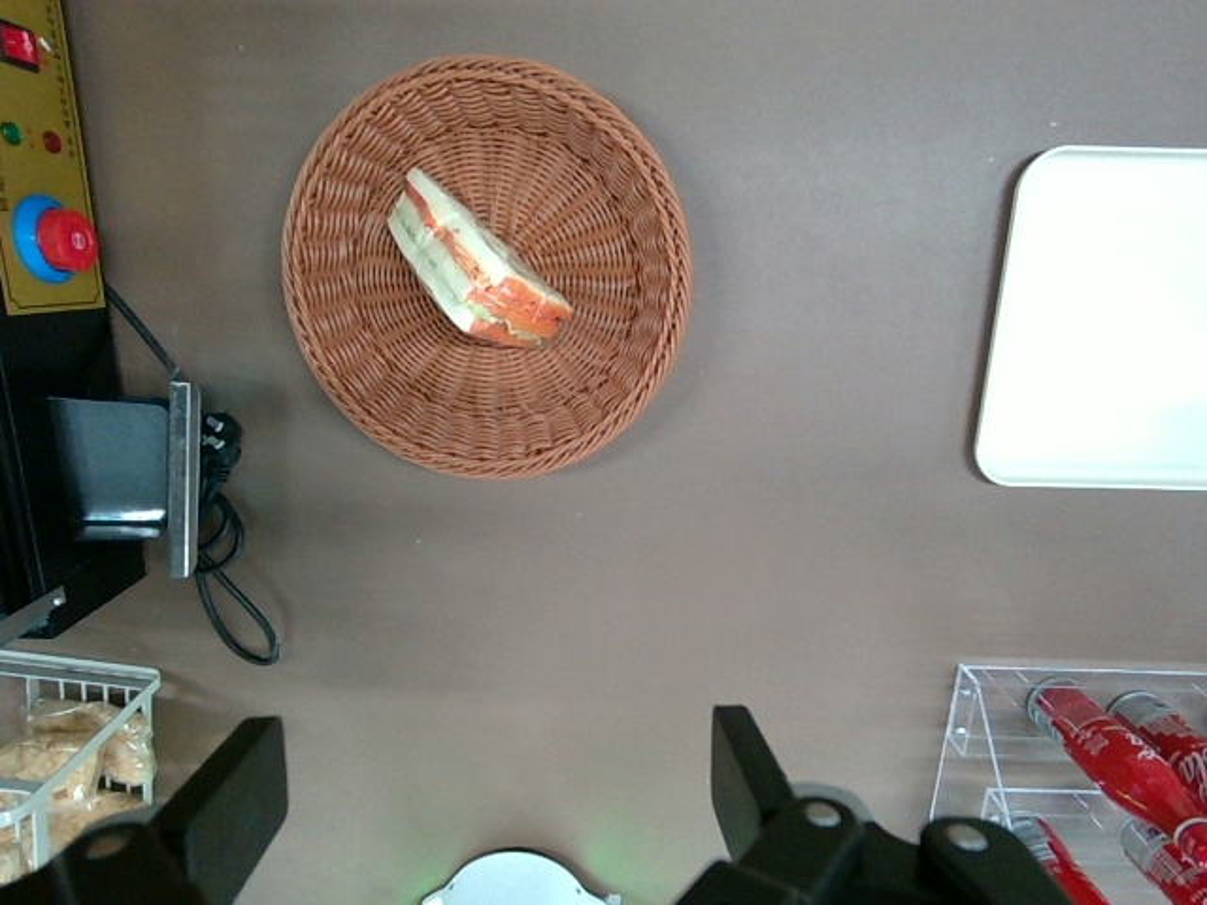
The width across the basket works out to twenty-nine centimetres.
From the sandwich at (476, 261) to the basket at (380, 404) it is sixteen centimetres.
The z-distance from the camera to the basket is fifty-six centimetres.
